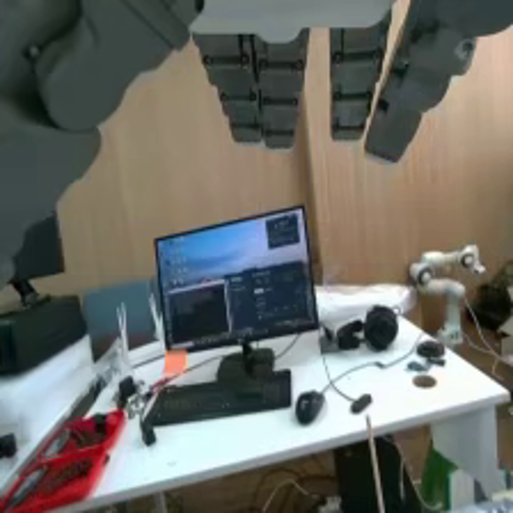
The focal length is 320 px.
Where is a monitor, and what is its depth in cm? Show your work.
Pixel: (239, 278)
Edges: (160, 293), (309, 267)
Size in the image = √((309 − 160)² + (293 − 267)²) = 151 px
Real size ≈ 53.4 cm
Depth = focal length × real size ÷ size in the image = 320 × 53.4 ÷ 151 = 113.2 cm
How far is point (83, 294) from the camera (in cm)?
286.6
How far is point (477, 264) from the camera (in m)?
2.54
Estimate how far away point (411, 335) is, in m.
1.09
